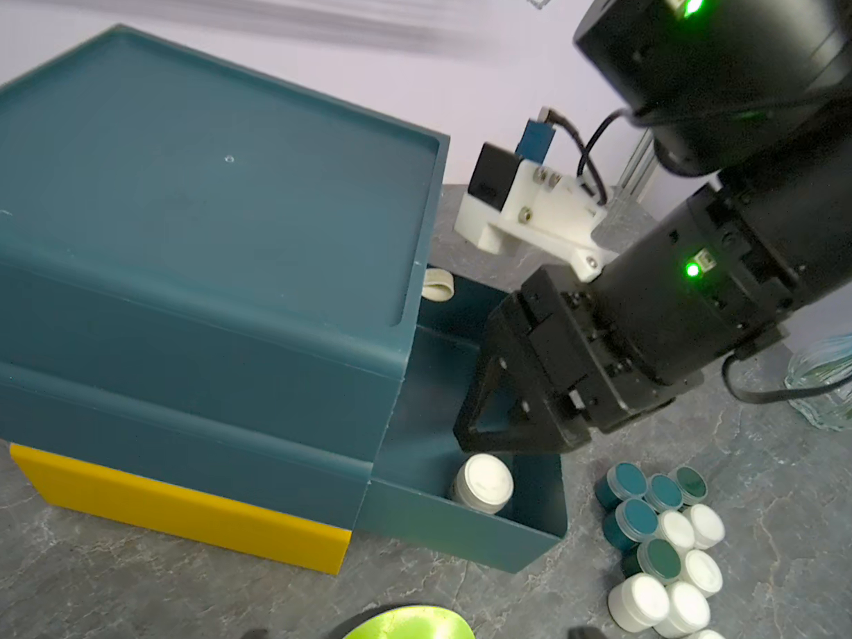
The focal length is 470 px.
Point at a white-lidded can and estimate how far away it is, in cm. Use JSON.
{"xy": [481, 487], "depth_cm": 30.1}
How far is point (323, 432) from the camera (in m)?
0.227
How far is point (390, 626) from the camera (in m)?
0.320
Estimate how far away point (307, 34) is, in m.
0.528
